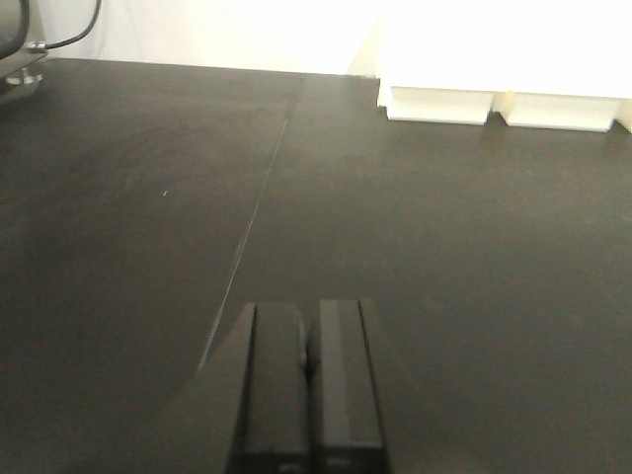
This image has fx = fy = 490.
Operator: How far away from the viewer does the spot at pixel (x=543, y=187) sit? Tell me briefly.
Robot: The distance between the lens and the spot at pixel (x=543, y=187) is 50.8 cm.
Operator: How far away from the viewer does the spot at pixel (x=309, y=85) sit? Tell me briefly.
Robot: The distance between the lens and the spot at pixel (x=309, y=85) is 77.5 cm.
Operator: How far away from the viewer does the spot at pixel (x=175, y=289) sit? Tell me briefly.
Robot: The distance between the lens and the spot at pixel (x=175, y=289) is 35.1 cm.
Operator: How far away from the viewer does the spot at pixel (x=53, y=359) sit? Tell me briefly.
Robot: The distance between the lens and the spot at pixel (x=53, y=359) is 29.4 cm.
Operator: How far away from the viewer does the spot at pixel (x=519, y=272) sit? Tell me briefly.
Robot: The distance between the lens and the spot at pixel (x=519, y=272) is 38.7 cm.
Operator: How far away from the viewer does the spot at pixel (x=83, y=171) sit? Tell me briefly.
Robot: The distance between the lens and the spot at pixel (x=83, y=171) is 50.2 cm.
